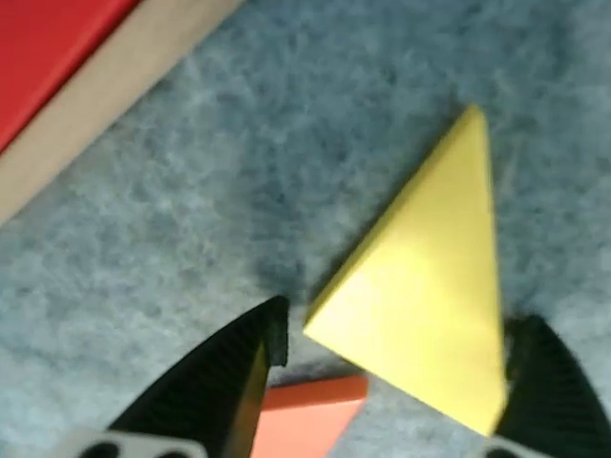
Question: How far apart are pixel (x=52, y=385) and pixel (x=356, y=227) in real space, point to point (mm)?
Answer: Around 123mm, point to point.

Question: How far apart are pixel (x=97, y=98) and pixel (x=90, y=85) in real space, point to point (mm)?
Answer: Around 3mm, point to point.

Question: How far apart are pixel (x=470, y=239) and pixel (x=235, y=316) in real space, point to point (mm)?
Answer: Around 68mm, point to point.

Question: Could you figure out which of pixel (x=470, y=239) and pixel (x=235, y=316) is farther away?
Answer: It's pixel (x=235, y=316).

